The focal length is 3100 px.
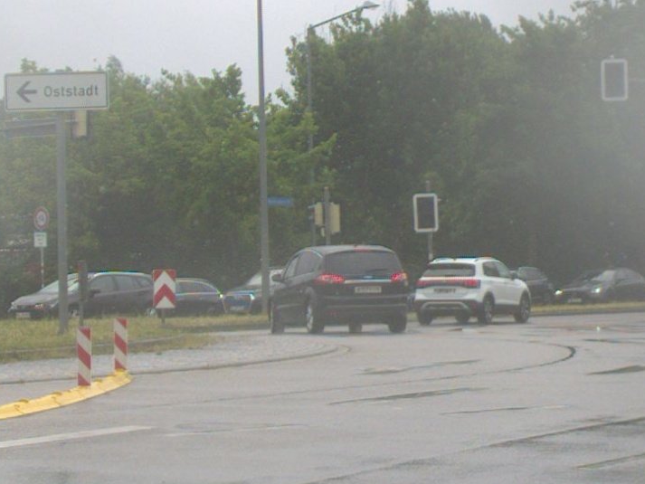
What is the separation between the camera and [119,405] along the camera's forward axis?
26.4 meters

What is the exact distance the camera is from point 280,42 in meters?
36.9

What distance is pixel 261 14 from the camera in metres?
36.9

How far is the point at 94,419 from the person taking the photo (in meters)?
23.6

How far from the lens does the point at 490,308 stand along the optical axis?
7186 cm
